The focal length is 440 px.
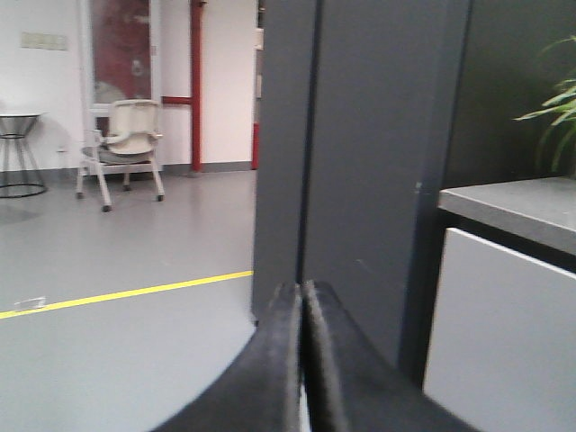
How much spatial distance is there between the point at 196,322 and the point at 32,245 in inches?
56.07

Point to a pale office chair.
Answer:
[127, 145]

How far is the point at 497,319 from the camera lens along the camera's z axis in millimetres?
831

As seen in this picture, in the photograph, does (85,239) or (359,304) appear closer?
(359,304)

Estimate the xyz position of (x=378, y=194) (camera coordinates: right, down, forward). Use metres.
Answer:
(0.256, -0.006, 1.119)

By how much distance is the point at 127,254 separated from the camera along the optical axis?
267.5 centimetres

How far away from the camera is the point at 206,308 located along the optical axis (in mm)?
2082

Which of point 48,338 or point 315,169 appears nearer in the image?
point 315,169

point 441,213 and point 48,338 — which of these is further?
point 48,338

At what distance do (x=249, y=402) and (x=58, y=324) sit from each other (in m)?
2.125

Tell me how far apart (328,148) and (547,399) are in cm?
78.9

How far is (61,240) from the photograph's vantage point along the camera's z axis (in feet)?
9.348

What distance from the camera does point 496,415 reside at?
2.779 ft

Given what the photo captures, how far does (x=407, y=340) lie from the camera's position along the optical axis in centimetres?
108.0

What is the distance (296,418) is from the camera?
61 mm

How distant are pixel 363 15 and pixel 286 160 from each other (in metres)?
0.555

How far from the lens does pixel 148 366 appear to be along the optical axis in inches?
65.03

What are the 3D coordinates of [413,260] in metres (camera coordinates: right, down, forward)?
(0.317, 0.147, 1.031)
